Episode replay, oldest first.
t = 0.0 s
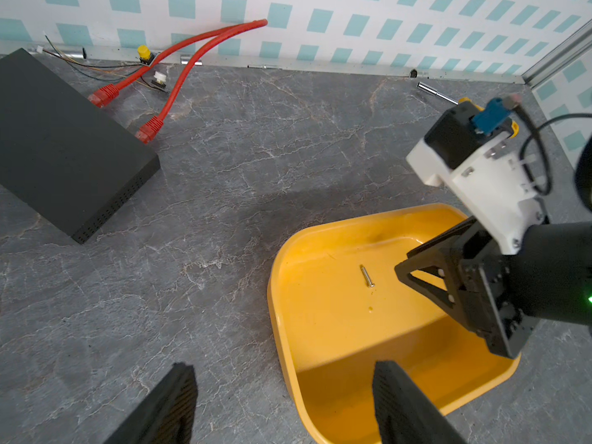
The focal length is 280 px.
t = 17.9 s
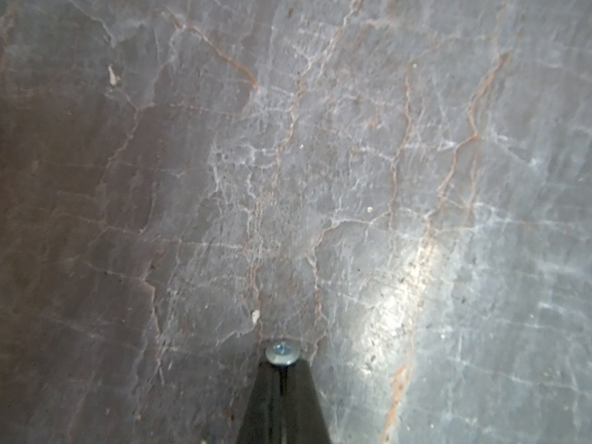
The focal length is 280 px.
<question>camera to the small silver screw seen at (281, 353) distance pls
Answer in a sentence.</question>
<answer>The distance from the camera to the small silver screw seen at (281, 353) comes out to 95 mm.</answer>
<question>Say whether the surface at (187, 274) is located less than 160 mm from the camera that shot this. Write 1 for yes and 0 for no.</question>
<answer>1</answer>
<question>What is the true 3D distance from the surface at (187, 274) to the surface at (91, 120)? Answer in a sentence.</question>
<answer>Going straight from the surface at (187, 274) to the surface at (91, 120) covers 61 mm.</answer>
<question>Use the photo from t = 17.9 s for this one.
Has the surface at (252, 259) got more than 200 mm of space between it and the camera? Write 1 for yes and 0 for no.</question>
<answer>0</answer>
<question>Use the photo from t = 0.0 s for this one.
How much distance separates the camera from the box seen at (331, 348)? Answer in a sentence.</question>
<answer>The distance between the lens and the box seen at (331, 348) is 280 mm.</answer>
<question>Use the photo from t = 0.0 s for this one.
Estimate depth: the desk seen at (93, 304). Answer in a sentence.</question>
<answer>The range from the camera to the desk seen at (93, 304) is 225 mm.</answer>
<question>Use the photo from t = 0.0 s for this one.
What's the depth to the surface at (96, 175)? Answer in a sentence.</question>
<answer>The surface at (96, 175) sits 234 mm from the camera.</answer>
